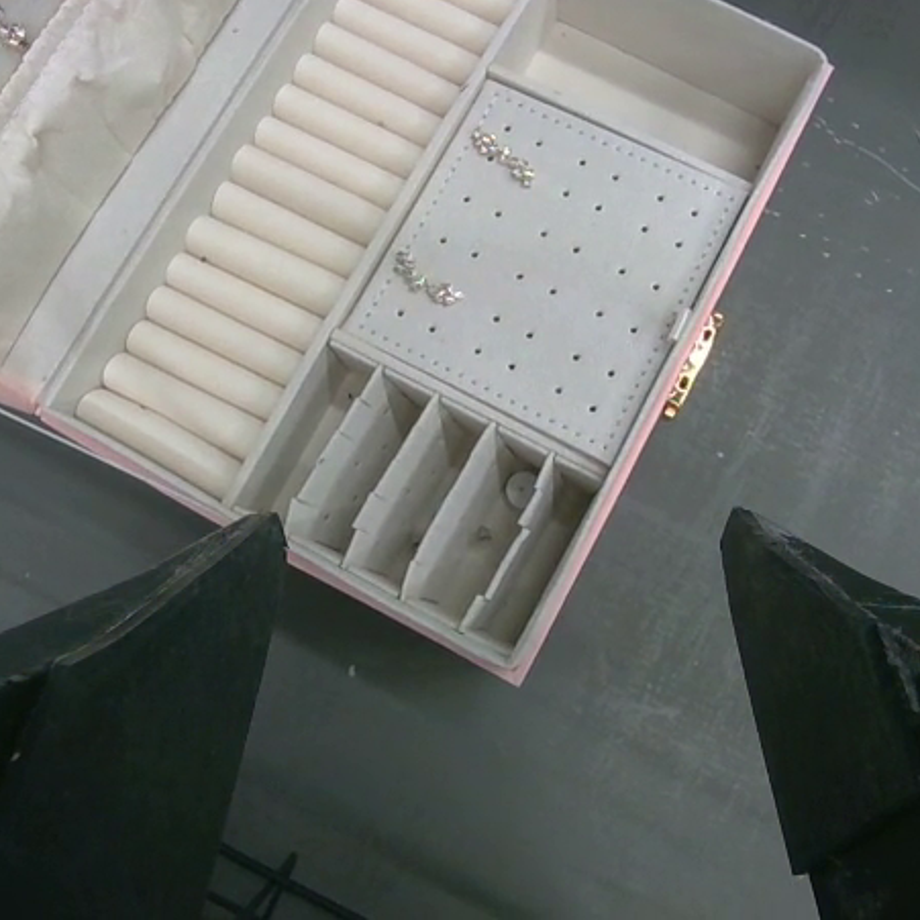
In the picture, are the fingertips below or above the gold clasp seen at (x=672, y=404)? Below
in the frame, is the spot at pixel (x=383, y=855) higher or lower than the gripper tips Lower
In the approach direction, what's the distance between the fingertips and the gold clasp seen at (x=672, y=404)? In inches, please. 3.4 in
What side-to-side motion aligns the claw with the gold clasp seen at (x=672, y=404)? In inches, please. Right: 2.1 in
